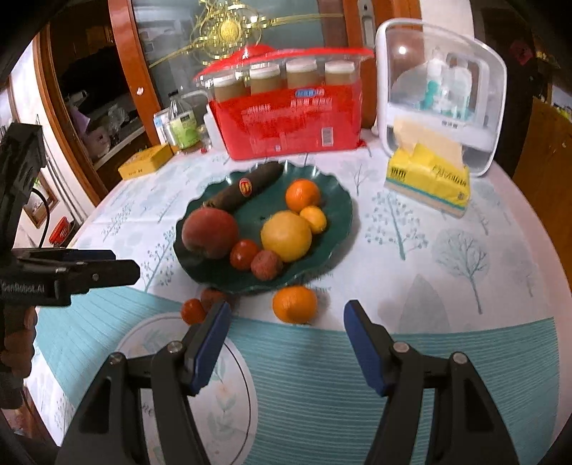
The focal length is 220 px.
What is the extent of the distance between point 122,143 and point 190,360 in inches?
66.19

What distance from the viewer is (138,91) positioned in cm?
46.5

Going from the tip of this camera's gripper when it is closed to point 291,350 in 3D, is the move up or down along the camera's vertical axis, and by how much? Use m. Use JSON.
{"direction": "down", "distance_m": 0.058}

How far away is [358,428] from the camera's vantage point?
12.5 cm

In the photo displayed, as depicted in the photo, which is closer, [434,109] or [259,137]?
[434,109]

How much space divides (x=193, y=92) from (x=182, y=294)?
474 millimetres

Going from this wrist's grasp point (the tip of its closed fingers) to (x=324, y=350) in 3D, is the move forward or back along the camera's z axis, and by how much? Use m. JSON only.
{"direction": "forward", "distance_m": 0.049}

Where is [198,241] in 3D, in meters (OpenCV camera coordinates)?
(-0.094, -0.005, 0.220)

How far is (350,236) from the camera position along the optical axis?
0.259 m

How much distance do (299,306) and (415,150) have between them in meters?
0.267

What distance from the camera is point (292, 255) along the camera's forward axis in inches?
8.65

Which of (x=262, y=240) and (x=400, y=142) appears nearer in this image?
(x=262, y=240)

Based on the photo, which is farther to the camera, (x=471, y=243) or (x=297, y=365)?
(x=471, y=243)

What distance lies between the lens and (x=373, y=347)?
0.074 meters

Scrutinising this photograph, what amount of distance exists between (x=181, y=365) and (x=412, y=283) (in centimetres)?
22.2

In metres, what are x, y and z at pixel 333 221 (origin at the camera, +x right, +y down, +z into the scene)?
(0.056, -0.030, 0.259)

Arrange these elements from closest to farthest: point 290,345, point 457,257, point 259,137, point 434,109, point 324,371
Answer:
point 324,371
point 290,345
point 457,257
point 434,109
point 259,137

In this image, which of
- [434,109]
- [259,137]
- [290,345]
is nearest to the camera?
[290,345]

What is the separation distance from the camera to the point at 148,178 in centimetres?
50.1

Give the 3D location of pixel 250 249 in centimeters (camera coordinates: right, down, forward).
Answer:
(-3.9, 0.4, 23.1)

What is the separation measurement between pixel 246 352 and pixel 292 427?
3.30 inches

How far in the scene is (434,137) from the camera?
0.258 metres

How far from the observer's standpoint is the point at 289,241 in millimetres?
214

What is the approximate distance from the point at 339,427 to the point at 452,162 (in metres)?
0.362

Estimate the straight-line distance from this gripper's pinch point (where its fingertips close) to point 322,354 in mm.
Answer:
81

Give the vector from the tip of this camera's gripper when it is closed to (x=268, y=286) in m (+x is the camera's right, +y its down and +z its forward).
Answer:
(-0.018, 0.002, 0.075)

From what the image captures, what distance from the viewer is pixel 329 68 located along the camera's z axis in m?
0.278
